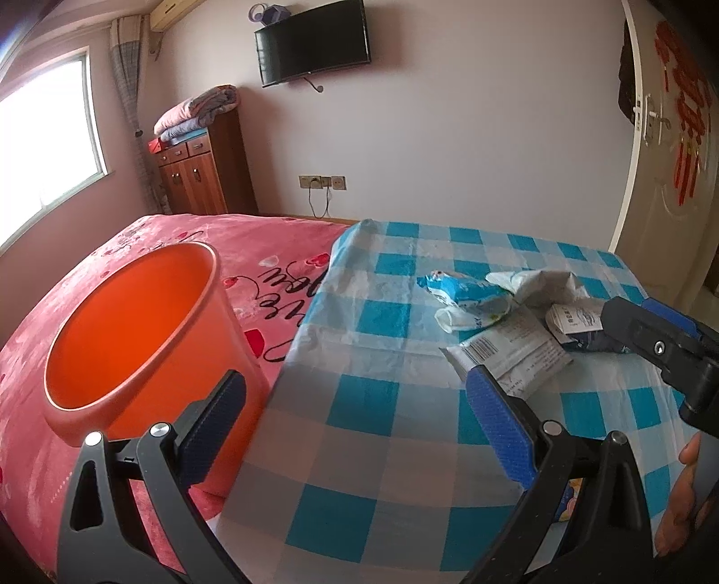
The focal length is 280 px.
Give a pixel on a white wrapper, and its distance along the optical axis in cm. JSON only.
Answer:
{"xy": [512, 355], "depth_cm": 22.9}

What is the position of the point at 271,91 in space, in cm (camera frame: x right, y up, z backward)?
(-54.5, 131.4, -137.6)

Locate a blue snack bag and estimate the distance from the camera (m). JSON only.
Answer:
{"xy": [467, 294], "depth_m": 0.261}

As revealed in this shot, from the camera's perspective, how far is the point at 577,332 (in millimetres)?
236

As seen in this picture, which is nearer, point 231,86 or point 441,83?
point 441,83

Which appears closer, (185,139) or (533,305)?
(533,305)

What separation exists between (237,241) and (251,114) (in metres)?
1.413

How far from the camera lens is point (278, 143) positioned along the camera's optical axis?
162.2 cm

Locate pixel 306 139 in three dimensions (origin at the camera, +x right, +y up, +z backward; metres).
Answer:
(-0.313, 0.974, -1.536)

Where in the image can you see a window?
[45,148]

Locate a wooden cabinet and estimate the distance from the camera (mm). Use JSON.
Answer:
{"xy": [202, 171], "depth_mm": 1649}

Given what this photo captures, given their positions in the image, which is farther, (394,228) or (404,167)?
(404,167)

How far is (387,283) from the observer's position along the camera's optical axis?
0.363 metres

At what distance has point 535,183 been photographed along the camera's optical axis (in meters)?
1.137

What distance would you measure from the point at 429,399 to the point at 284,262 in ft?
1.645

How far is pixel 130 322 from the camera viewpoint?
9.53 inches

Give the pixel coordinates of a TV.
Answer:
(314, 42)

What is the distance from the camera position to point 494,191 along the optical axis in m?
1.273

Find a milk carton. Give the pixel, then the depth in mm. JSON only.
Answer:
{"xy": [580, 321], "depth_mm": 244}

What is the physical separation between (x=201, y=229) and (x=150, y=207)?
1.955m

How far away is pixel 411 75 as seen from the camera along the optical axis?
1053 millimetres

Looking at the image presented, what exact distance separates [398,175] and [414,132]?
27.9cm

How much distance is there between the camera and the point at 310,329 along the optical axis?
0.999 ft
